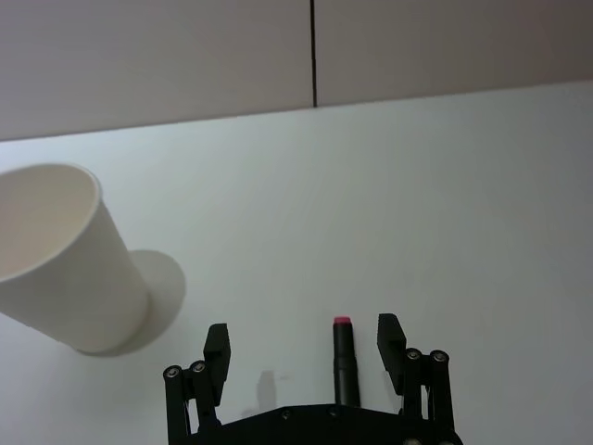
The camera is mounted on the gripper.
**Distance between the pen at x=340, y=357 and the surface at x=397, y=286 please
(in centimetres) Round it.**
The segment joining the pen at x=340, y=357 and the surface at x=397, y=286 has a length of 9 centimetres.

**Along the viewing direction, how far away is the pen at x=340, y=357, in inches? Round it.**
Along the camera's viewing axis, the pen at x=340, y=357 is 10 inches out.

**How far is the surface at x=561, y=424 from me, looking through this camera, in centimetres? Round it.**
Relative to the camera, the surface at x=561, y=424 sits at a depth of 23 centimetres.

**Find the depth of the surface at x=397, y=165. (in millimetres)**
Seen from the camera, the surface at x=397, y=165 lies at a depth of 401 millimetres.

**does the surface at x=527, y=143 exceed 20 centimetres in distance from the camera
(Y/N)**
Y

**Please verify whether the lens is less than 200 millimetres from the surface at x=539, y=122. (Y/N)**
N

